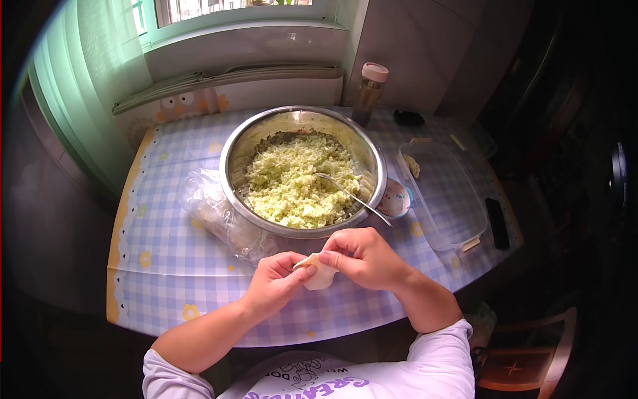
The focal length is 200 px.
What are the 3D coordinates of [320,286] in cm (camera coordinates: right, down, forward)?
(0.9, 14.0, 28.5)

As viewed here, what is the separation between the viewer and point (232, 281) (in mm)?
306

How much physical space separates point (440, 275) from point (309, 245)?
0.290 m

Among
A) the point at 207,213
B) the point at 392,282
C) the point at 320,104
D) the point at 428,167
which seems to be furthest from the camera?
the point at 320,104

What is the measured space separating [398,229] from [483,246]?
0.960 feet

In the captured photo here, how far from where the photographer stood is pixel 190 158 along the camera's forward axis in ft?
1.396

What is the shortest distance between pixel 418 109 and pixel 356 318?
2.165 ft

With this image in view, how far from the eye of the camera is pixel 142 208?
0.344 meters

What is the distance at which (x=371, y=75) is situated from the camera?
0.401 m

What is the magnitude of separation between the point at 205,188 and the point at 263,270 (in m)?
0.192

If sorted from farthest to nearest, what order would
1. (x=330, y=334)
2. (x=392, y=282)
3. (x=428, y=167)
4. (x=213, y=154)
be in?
(x=428, y=167), (x=213, y=154), (x=330, y=334), (x=392, y=282)

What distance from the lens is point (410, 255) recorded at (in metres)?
0.366

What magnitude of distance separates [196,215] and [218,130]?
26.3 centimetres

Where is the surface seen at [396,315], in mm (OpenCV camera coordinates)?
(149, 223, 300)

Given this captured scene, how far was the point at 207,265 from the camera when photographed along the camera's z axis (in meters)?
0.312

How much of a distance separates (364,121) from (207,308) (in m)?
0.574

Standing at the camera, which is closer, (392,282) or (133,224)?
(392,282)

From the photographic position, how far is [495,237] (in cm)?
41.3

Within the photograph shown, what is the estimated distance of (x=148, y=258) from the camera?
29.2 cm

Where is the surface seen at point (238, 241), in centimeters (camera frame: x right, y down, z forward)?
(-12.4, 7.9, 31.3)

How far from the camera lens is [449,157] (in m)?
0.530

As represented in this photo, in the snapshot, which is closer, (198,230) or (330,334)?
(330,334)

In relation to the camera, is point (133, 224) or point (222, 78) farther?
point (222, 78)
